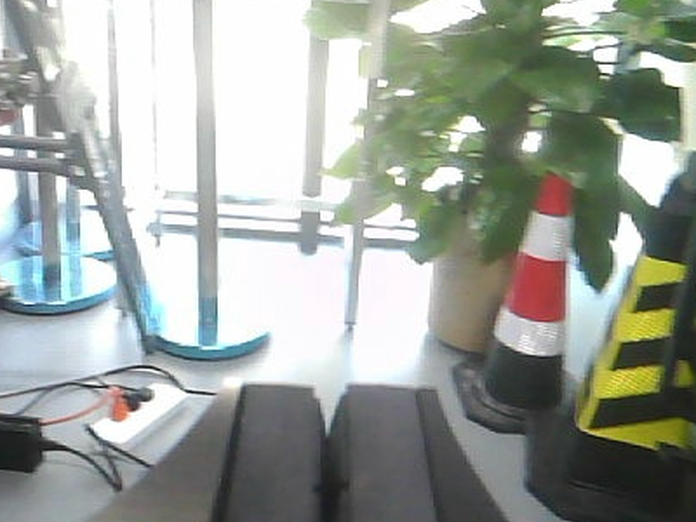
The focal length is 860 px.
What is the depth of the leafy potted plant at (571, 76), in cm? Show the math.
Physical span ≈ 61.2 cm
Edge pixels: (389, 30), (678, 104)
Span in pixels = √((678 − 389)² + (104 − 30)²) = 298 px
Distance = focal length × physical span ÷ span in pixels = 860 × 61.2 ÷ 298 = 176.6 cm
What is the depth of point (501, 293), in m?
1.893
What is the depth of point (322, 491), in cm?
9.2
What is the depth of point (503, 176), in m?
1.692
